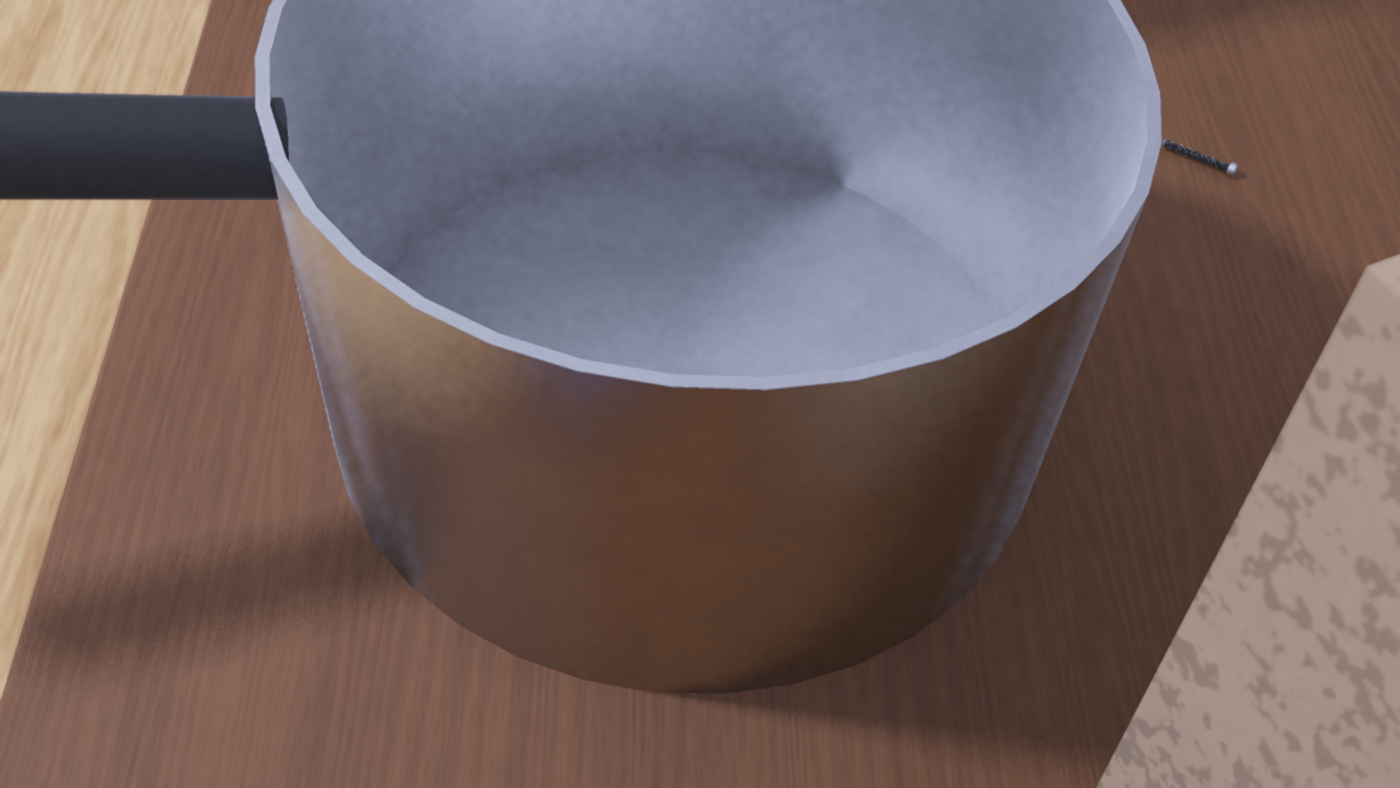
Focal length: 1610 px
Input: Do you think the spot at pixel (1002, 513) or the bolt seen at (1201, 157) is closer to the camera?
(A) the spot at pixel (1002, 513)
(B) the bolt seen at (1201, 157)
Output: A
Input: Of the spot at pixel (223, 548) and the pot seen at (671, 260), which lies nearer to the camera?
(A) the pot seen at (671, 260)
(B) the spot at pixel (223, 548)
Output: B
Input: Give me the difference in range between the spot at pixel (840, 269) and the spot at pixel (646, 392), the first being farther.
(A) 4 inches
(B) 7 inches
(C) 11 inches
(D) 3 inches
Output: B
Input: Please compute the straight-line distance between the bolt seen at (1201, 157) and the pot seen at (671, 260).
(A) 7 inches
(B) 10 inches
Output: A
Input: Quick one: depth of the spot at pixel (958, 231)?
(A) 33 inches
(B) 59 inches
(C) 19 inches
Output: C
